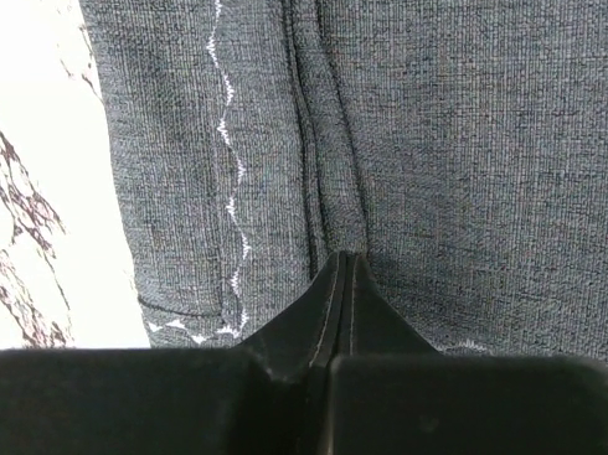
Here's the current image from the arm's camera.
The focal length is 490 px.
Aligning the TCP with the grey cloth at column 500, row 99 requires a shift to the right.
The approach depth from the fingertips to the grey cloth at column 500, row 99 is about 1.5 centimetres.
